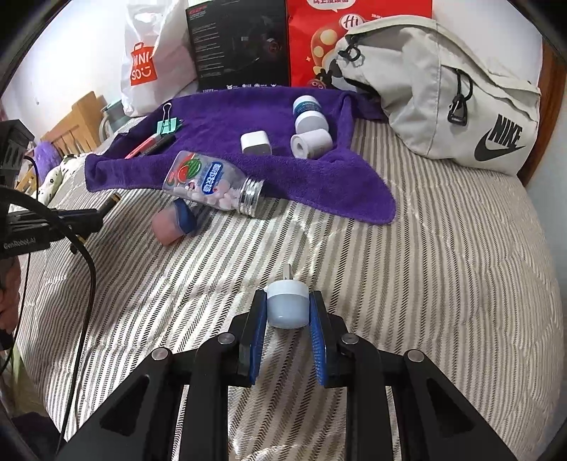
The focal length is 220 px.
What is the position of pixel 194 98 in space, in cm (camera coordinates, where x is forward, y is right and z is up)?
(30.4, -16.9, 25.8)

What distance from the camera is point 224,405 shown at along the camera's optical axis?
5.1 centimetres

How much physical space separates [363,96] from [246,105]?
0.599 feet

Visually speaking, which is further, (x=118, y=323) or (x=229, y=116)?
(x=229, y=116)

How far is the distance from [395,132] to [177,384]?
1.136 feet

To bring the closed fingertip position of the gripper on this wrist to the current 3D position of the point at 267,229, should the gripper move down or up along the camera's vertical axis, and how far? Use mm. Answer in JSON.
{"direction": "up", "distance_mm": 46}

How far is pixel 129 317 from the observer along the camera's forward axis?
125mm

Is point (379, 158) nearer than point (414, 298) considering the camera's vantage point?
No

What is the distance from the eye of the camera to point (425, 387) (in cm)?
4.8

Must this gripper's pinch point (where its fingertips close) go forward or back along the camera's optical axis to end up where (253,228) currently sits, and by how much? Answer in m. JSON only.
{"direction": "forward", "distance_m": 0.040}

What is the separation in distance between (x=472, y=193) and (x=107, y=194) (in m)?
0.469

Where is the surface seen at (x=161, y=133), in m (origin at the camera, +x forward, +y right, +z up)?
(0.277, -0.205, 0.174)

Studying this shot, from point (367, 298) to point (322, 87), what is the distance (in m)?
0.342

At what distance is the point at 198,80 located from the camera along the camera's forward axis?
0.353 metres

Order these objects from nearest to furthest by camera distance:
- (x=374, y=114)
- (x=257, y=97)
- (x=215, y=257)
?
(x=215, y=257) → (x=374, y=114) → (x=257, y=97)

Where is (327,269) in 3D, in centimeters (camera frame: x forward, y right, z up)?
(14.6, 2.6, -1.9)

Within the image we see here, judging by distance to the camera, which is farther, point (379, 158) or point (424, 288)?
point (379, 158)

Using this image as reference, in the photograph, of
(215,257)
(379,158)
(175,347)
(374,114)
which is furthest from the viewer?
(374,114)

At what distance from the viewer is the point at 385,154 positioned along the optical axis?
0.733ft

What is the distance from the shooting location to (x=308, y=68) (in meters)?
0.278

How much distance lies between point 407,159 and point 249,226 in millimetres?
200

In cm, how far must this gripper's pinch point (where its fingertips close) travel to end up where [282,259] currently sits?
3.4

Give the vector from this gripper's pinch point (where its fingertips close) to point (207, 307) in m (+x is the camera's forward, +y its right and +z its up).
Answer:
(0.003, -0.055, -0.007)

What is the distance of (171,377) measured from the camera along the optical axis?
5.9 cm

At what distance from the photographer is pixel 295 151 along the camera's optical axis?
8.11 inches

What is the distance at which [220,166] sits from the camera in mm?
155

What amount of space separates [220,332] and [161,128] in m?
0.328
